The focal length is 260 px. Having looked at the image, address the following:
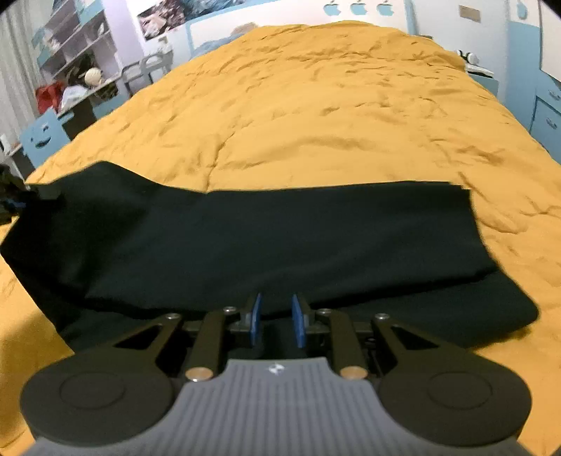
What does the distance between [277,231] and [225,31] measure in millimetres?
1857

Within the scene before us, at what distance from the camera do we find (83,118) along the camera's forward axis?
163.8 centimetres

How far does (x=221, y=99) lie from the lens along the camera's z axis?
0.687 meters

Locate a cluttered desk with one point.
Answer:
(70, 95)

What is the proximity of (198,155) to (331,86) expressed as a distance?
0.390 meters

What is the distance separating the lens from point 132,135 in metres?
0.630

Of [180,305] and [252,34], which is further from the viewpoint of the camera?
[252,34]

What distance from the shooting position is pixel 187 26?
1.379m

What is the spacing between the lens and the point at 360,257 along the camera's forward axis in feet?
0.604

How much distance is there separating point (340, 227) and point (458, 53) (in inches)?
68.02

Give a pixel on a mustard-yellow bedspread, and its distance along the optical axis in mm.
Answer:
[316, 105], 478 mm

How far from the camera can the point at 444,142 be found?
0.312 meters

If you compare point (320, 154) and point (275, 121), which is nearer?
point (320, 154)

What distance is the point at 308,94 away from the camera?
546 millimetres

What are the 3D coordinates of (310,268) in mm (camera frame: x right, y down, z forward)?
(22, 23, 177)

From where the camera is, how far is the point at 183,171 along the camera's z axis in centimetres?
39.1

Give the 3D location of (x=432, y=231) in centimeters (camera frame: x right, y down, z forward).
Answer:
(13.2, -0.4, 19.8)

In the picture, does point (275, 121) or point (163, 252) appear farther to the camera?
point (275, 121)

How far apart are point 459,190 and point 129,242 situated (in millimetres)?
329
